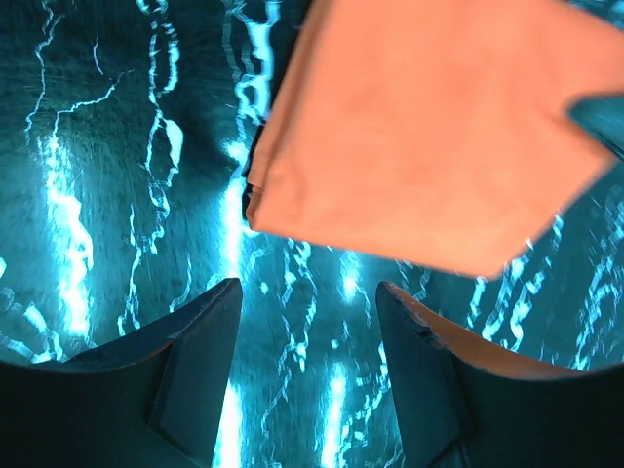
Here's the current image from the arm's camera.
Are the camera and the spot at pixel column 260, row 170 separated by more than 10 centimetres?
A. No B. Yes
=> B
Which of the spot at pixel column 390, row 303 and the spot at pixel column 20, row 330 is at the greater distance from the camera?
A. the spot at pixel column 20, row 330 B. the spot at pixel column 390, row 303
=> A
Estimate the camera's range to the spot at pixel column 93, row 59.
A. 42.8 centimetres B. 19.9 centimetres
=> B
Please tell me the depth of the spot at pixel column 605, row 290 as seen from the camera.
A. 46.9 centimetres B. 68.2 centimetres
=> A
